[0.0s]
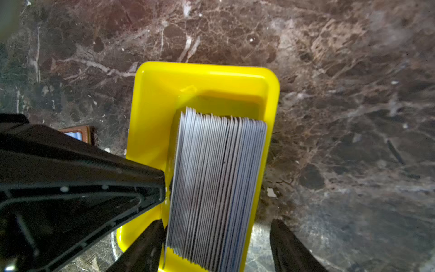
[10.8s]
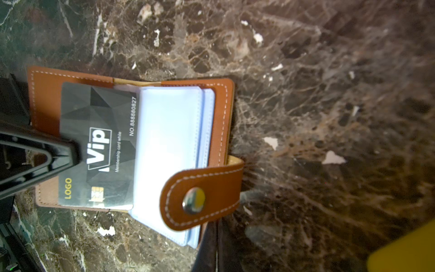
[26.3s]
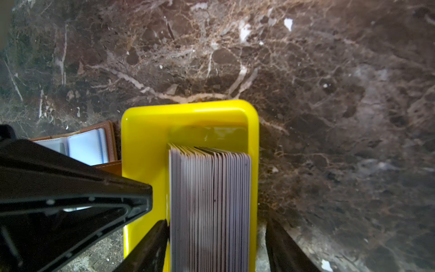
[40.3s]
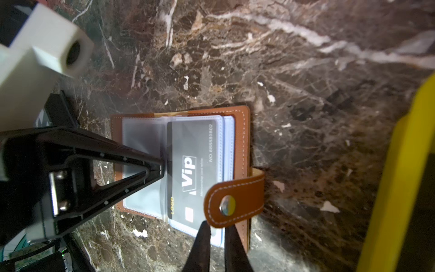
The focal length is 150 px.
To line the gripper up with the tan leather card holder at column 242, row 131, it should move 1 in to the right and 2 in up.
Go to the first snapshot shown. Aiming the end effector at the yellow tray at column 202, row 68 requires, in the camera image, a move up.
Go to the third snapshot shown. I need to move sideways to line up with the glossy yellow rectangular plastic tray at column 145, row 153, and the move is 2 in to the left.
